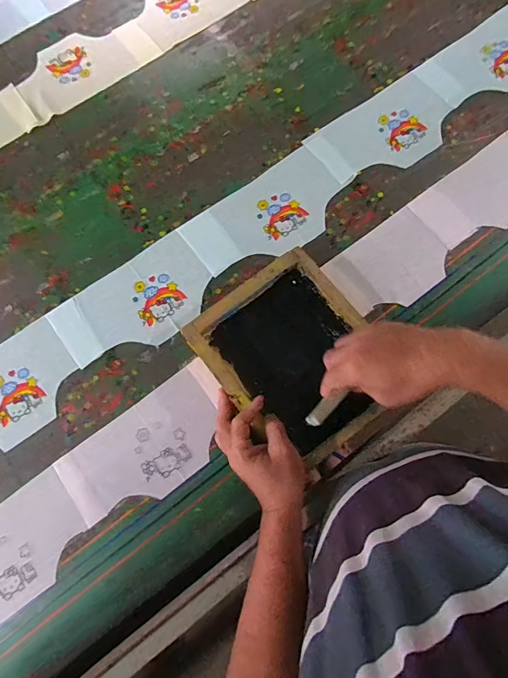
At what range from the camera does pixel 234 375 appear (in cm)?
58.5

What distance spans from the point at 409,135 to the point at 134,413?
669 mm

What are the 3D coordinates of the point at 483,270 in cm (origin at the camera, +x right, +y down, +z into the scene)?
(37.5, -11.3, 63.8)

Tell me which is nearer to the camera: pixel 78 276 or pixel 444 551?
pixel 444 551

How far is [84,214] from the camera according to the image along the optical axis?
26.43 inches

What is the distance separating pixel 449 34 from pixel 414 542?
0.93 metres

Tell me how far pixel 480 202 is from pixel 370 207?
0.605 feet

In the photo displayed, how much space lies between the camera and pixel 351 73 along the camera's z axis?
2.397ft

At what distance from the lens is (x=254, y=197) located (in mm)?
673

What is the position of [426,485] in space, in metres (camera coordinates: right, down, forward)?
(0.173, 0.147, 0.392)

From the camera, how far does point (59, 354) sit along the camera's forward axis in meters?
0.61

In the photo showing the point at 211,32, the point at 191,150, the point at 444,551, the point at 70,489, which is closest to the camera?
the point at 444,551

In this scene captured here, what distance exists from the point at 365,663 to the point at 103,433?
433 mm

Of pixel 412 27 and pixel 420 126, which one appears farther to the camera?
pixel 412 27

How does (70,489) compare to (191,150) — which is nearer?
(70,489)

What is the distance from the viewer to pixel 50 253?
657 millimetres

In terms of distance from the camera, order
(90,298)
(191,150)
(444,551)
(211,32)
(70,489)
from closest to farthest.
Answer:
(444,551) → (70,489) → (90,298) → (191,150) → (211,32)

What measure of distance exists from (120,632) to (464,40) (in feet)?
3.83

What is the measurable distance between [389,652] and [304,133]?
729 mm

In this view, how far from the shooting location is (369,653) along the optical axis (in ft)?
0.93

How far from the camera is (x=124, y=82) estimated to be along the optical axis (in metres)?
0.74

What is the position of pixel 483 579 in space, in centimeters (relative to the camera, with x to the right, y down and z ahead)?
(16.3, 17.1, 27.7)

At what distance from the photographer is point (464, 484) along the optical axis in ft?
1.19
